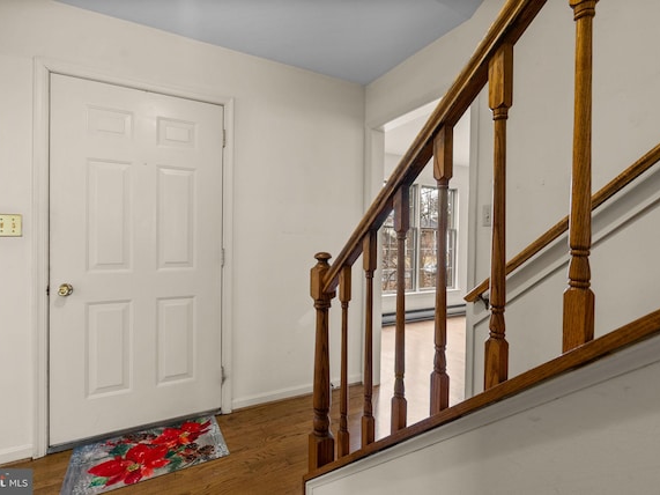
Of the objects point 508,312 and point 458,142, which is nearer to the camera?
point 508,312

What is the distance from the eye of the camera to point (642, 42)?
4.41 ft

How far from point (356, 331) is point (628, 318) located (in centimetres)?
190

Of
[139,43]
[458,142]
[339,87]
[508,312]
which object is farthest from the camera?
[458,142]

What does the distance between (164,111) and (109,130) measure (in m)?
0.35

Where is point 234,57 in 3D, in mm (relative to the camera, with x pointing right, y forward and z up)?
(-678, 2421, 1340)

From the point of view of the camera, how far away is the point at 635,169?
1235mm

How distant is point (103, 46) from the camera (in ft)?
6.64

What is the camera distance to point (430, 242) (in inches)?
226

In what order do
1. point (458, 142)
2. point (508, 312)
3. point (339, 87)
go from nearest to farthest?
1. point (508, 312)
2. point (339, 87)
3. point (458, 142)

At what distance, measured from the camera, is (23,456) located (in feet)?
6.06

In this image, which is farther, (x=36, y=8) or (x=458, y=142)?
(x=458, y=142)

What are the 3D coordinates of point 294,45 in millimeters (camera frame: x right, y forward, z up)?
(-247, 2354, 1377)

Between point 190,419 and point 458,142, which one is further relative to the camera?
point 458,142

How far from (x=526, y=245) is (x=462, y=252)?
4307 mm

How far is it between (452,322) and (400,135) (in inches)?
114

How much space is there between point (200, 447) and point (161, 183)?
1618 millimetres

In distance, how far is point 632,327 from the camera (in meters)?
0.49

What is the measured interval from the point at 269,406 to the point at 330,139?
83.0 inches

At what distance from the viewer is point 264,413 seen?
242 cm

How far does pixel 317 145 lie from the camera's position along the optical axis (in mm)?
2750

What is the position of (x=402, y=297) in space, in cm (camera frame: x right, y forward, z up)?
(22, 104, -15)

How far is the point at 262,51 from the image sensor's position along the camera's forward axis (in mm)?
2424
